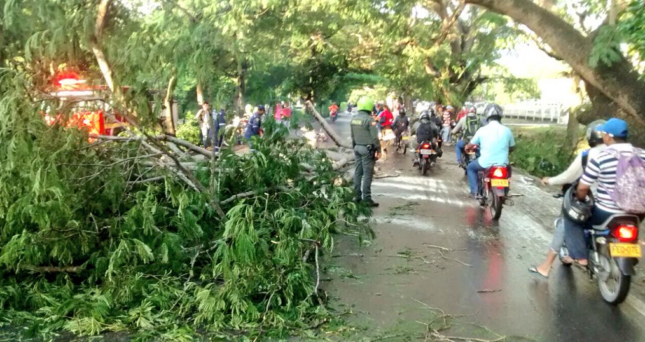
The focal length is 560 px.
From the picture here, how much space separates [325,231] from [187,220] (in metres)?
1.41

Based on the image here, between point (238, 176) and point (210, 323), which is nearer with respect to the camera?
point (210, 323)

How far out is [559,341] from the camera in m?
4.47

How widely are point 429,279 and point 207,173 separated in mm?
2817

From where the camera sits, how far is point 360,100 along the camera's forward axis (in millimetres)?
9656

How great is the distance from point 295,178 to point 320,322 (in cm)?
243

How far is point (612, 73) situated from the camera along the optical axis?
35.9ft

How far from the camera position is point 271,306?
4.96 meters

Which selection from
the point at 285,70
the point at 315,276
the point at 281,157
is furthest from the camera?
the point at 285,70

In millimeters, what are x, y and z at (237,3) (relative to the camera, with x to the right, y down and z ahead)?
(-1726, -3407, 11289)

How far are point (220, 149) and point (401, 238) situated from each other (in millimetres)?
2836

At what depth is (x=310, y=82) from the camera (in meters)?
17.3

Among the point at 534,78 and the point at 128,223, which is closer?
the point at 128,223

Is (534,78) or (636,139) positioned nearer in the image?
(636,139)

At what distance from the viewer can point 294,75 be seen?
1530 cm

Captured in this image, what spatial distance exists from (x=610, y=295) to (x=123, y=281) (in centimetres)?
456

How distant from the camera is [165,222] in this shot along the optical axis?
597 cm

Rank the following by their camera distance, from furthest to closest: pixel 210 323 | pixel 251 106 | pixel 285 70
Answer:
pixel 285 70
pixel 251 106
pixel 210 323

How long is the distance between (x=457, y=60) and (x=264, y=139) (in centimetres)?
1854

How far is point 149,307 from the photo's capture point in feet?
15.8

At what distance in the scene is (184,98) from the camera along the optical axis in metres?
15.9

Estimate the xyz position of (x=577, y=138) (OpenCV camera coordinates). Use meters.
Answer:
(8.41, -1.08, 18.33)

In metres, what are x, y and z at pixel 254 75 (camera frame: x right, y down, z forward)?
(-1.43, -2.00, 11.62)
